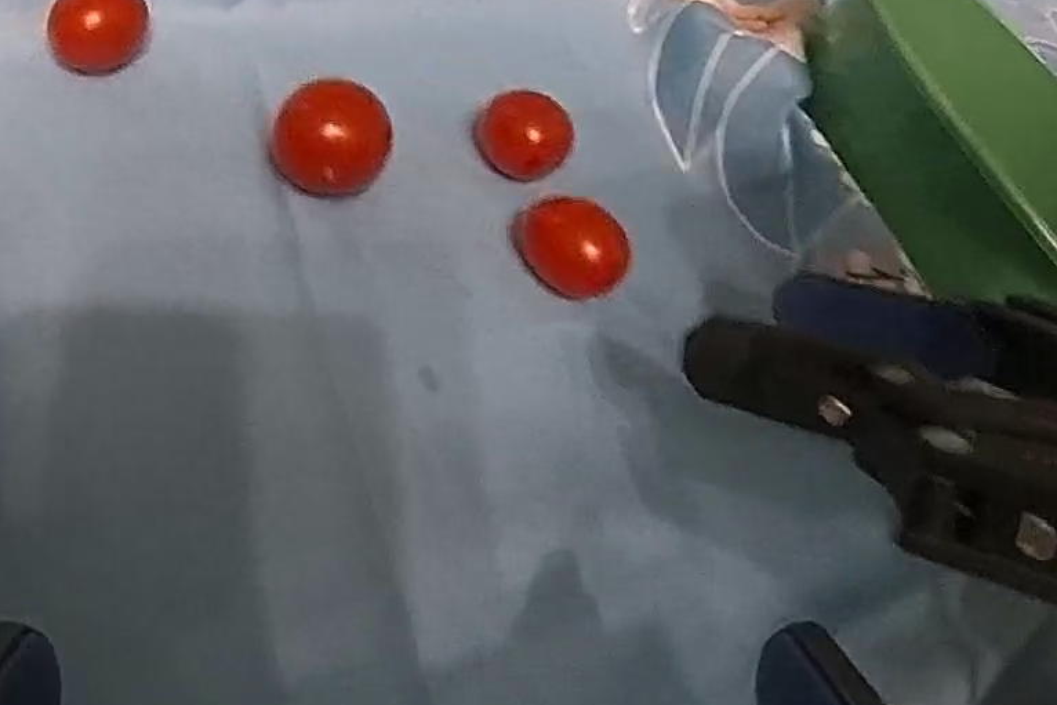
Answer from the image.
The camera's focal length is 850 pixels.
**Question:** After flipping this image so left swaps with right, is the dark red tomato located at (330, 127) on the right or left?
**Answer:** right

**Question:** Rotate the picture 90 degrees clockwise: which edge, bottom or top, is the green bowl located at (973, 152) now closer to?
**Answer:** bottom

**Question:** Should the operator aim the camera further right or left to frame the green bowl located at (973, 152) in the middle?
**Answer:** right

